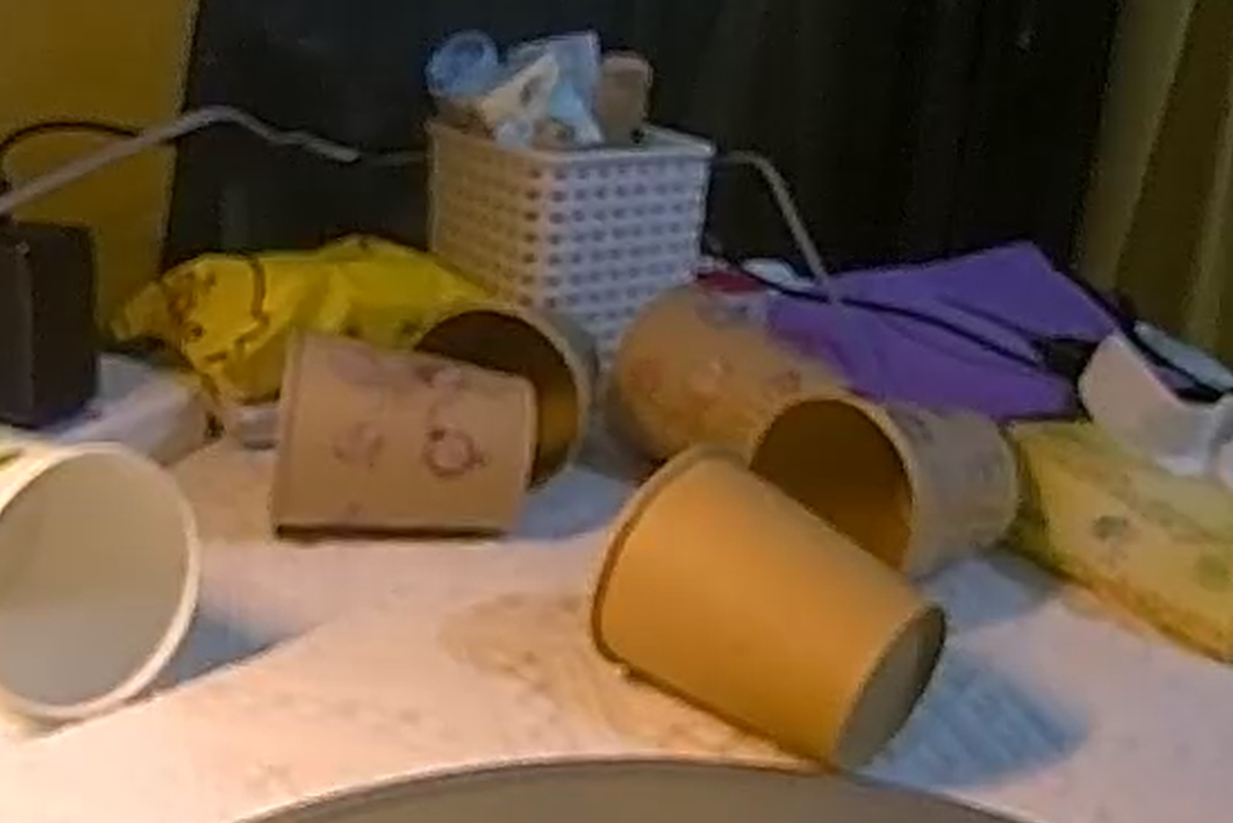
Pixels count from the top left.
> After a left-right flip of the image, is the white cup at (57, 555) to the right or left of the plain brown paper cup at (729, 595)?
Right.
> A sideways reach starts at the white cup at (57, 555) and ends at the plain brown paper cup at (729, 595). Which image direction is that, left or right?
Right.
